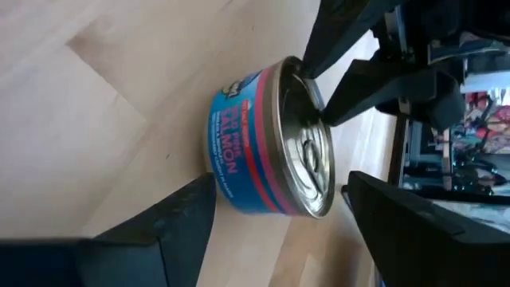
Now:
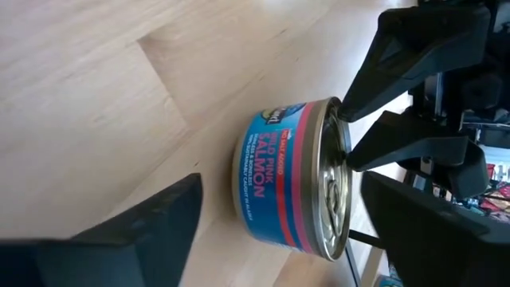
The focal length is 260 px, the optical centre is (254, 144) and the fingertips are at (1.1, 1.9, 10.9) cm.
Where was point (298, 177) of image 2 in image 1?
[264, 145]
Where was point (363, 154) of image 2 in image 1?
[336, 108]
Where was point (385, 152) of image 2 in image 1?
[357, 102]
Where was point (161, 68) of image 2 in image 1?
[101, 67]
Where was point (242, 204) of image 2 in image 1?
[221, 184]
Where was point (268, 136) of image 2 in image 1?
[229, 111]
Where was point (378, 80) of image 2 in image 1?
[333, 29]
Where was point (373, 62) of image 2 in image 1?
[326, 12]
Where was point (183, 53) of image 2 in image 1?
[122, 45]
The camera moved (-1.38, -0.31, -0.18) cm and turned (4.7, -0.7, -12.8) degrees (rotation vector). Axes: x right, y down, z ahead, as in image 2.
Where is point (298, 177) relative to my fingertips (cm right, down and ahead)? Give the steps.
In image 1: (264, 145)
Lens distortion: small
Without the rotation = (264, 145) rotated by (-4.7, 0.7, 12.8) degrees = (264, 169)
Shift in x = 264 − 298 = -34 px
Pixels from centre = 264 − 254 = 10 px
Depth = (focal length × move right − pixels from centre × move ahead) ÷ shift = (260 × (-1.38) − 10 × (-0.18)) ÷ (-34) = (-358.8 − (-1.8)) ÷ (-34) = -357 ÷ (-34) = 10.5 cm
Right of the camera = (x − centre x) × depth ÷ focal length = (298 − 254) × 10.5 ÷ 260 = 1.8 cm
Down from the camera = (y − centre y) × depth ÷ focal length = (177 − 144) × 10.5 ÷ 260 = 1.3 cm
From the fingertips = (right, down, depth) − fingertips = (1.8, 1.3, 10.5) − (1.1, 1.9, 10.9) = (0.7, -0.6, -0.4) cm
Between the fingers? yes
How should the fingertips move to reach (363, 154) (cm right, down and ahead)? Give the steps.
In image 1: (336, 108)
Lens distortion: small, but there's too little parallax to triangulate reliably
Depth by eye ≈ 17.6 cm
Right of the camera = (x − centre x) × depth ÷ focal length = (363 − 254) × 17.6 ÷ 260 = 7.4 cm
Down from the camera = (y − centre y) × depth ÷ focal length = (154 − 144) × 17.6 ÷ 260 = 0.7 cm
From the fingertips = (right, down, depth) − fingertips = (7.4, 0.7, 17.6) − (1.1, 1.9, 10.9) = (6.3, -1.2, 6.7) cm
Between the fingers? no
